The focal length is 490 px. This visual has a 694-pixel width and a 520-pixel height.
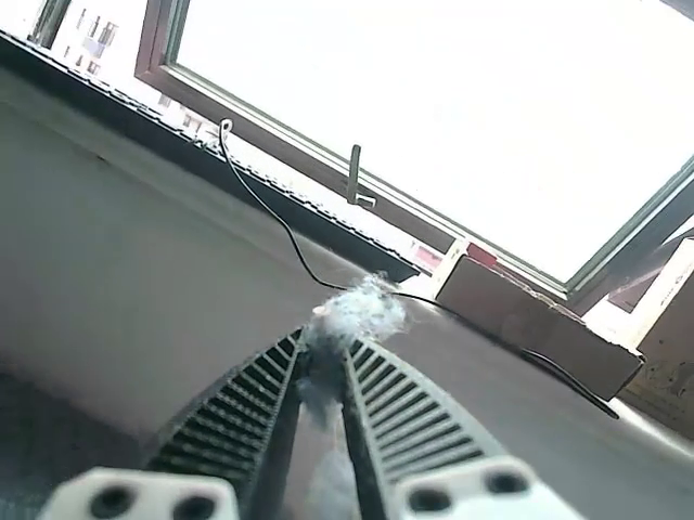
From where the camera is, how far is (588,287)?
30.41 inches

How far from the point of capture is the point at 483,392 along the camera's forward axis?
0.472m

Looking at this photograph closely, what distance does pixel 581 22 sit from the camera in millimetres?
622

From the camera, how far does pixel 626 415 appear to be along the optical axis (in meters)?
0.469

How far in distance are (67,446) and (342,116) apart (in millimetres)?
568

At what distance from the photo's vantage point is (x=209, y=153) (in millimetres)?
406

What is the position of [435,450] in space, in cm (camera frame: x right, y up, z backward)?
(1.5, -3.3, -8.4)

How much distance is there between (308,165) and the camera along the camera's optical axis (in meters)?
0.774

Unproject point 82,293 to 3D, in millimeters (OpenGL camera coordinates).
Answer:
(-265, -33, -493)

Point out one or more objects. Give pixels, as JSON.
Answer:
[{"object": "black cable", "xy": [272, 217]}]

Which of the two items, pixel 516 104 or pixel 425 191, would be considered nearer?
pixel 516 104

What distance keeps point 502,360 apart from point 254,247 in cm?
25.0

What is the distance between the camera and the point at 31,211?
1.569ft

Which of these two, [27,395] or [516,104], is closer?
[27,395]

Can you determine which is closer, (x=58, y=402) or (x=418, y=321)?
(x=418, y=321)

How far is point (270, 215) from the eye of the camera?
0.415 m

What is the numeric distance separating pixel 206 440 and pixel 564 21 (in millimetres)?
703

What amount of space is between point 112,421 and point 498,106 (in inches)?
25.13
